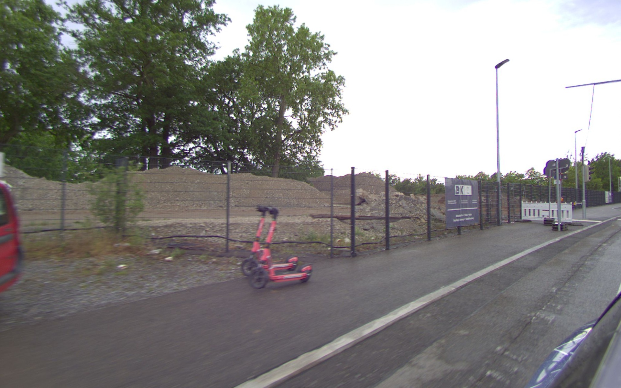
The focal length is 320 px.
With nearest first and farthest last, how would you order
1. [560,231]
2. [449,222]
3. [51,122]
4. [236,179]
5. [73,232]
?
[73,232]
[449,222]
[560,231]
[236,179]
[51,122]

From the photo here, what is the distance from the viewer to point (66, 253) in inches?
247

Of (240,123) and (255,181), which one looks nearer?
(255,181)

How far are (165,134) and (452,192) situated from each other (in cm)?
2852

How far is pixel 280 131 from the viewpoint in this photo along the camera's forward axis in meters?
36.5

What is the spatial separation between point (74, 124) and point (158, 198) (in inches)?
785

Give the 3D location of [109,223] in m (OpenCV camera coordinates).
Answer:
(-4.34, 0.70, 7.09)

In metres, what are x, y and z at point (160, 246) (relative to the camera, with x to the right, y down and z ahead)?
(-3.39, 1.25, 7.47)

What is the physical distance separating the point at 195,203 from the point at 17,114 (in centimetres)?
2522

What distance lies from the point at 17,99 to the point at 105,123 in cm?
771

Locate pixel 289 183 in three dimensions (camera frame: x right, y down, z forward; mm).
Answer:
(-1493, -580, 28652)

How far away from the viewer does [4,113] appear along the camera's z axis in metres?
35.1

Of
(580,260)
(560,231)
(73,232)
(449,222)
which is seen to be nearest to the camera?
(73,232)

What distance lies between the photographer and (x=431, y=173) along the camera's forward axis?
10541mm

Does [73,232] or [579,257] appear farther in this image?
[579,257]

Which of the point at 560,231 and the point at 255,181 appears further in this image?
the point at 255,181

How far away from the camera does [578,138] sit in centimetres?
3457

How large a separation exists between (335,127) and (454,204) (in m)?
22.3

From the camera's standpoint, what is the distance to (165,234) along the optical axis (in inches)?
338

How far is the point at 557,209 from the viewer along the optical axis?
1644 centimetres

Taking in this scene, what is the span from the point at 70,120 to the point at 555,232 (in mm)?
40808

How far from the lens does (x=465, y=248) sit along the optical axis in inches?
338

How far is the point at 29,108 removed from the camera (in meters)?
30.3
